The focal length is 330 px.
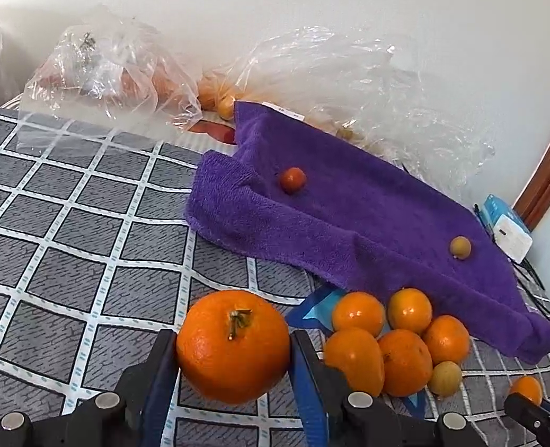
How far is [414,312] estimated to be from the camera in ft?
0.66

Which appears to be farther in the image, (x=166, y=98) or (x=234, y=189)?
(x=166, y=98)

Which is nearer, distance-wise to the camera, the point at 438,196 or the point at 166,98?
the point at 166,98

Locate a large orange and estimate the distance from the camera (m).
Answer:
(233, 346), 0.097 m

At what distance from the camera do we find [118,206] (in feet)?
0.65

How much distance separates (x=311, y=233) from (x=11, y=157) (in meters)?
0.23

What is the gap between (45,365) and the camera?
103mm

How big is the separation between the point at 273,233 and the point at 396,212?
0.22 m

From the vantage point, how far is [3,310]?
0.358 feet

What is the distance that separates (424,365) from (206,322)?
0.13 meters

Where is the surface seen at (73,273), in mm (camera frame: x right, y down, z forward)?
(-105, 24, 146)

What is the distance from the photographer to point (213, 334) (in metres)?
0.10

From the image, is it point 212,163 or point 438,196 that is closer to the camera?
point 212,163

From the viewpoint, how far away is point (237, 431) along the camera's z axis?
4.64 inches

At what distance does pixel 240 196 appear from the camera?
0.644ft

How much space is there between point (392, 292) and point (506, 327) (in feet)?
0.49

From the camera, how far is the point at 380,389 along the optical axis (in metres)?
0.15

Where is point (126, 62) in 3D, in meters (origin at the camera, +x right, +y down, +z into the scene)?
(-0.148, -0.173, 0.286)
